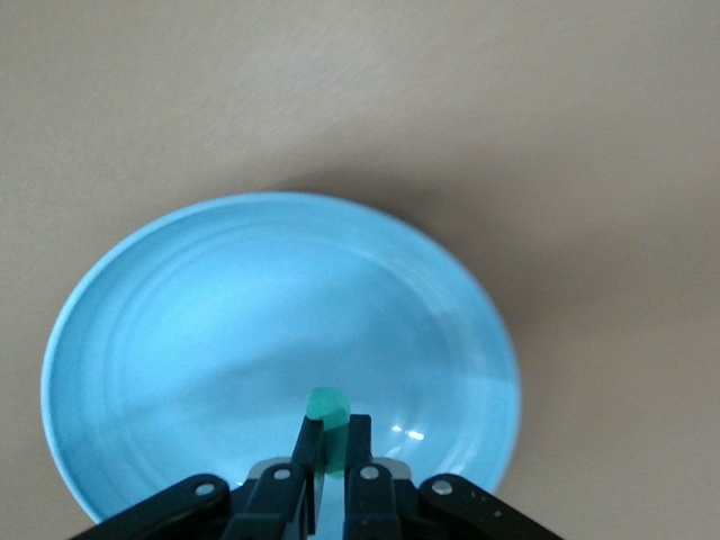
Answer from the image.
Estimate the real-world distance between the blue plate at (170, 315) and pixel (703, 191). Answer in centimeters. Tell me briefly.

The estimated distance from pixel (703, 191) to the blue plate at (170, 315) is 24.1 cm.

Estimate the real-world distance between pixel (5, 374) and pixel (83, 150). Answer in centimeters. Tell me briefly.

The estimated distance from pixel (83, 150) to pixel (5, 374) is 11.2 cm.

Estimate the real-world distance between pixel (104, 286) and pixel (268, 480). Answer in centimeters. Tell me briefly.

The estimated distance from pixel (268, 480) to pixel (104, 286) is 10.4 cm.

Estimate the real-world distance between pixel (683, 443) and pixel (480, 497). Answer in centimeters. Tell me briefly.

The estimated distance from pixel (480, 497) to pixel (683, 443) is 19.1 cm.

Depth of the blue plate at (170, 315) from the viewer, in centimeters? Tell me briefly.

The z-distance from the camera to the blue plate at (170, 315) is 18.9 cm.

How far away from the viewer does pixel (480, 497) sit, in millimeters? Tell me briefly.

From the lens, pixel (480, 497) is about 105 mm away.

